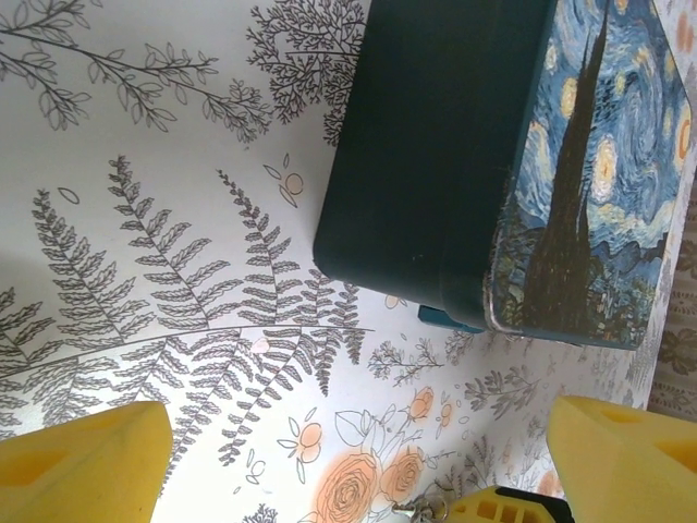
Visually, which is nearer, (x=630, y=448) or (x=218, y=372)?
(x=630, y=448)

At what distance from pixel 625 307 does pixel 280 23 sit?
183 millimetres

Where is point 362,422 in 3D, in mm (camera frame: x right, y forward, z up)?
(4, 191, -72)

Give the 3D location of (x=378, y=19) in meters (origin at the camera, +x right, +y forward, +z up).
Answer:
(0.010, 0.157, 0.090)

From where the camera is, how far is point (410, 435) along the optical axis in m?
0.218

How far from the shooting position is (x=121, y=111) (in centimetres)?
11.0

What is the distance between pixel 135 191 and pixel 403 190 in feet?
0.250

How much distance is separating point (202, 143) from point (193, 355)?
0.065 metres

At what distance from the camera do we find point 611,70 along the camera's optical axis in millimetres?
137

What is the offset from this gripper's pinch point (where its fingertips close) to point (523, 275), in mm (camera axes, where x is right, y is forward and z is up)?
(45, 22, 31)

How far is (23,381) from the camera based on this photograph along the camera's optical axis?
10.4cm

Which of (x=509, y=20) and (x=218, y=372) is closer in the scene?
(x=509, y=20)

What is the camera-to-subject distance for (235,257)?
0.138 meters

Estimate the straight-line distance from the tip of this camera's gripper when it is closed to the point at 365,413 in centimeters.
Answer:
10.4

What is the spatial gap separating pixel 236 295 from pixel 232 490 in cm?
7.1

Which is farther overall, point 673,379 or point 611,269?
point 673,379

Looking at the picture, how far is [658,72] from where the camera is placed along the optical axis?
0.169 meters

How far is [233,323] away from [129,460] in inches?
2.56

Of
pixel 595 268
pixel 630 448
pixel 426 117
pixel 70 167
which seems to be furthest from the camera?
pixel 595 268

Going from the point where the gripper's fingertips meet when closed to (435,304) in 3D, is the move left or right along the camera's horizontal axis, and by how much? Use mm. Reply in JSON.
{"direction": "right", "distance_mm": 22}

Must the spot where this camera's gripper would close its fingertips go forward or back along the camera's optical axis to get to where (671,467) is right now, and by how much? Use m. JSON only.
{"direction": "back", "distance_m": 0.031}

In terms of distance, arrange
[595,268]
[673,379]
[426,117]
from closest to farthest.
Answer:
[426,117]
[595,268]
[673,379]

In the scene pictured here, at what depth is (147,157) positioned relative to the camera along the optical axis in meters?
0.116

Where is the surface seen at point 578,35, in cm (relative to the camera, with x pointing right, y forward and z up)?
(6.3, 11.7, 6.3)

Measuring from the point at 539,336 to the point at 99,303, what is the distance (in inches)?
4.98

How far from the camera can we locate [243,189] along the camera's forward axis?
0.449 ft

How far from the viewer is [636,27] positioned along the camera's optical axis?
0.479 feet
